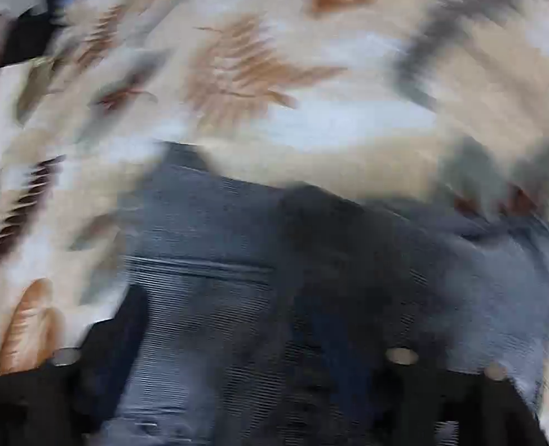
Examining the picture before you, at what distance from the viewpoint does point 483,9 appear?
169 mm

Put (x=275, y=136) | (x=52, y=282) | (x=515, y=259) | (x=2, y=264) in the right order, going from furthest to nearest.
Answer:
1. (x=2, y=264)
2. (x=52, y=282)
3. (x=275, y=136)
4. (x=515, y=259)

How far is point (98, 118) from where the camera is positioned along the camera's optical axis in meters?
0.338

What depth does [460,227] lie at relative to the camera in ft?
0.478

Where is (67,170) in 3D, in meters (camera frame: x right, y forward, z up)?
(-0.227, 0.324, 0.056)

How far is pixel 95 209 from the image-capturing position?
0.272 metres

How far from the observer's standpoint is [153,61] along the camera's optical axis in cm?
33.7

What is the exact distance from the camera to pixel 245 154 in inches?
8.80

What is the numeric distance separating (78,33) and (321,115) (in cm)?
59.7

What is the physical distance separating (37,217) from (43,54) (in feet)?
1.605

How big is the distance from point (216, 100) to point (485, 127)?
0.656ft

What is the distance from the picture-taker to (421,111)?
177mm

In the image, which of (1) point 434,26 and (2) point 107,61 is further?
(2) point 107,61

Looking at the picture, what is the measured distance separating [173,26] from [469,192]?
37.3cm

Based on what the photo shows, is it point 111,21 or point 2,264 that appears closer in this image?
point 2,264

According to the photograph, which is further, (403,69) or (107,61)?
(107,61)

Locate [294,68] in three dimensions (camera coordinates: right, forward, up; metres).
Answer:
(0.018, 0.237, 0.114)

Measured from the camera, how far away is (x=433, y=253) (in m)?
0.138

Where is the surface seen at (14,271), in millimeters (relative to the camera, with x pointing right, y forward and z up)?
(-285, 297, -61)

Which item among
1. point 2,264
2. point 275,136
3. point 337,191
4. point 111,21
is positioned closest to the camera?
point 337,191

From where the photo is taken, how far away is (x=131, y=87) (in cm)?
33.4

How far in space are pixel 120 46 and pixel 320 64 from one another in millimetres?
340

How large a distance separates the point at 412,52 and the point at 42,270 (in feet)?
1.197
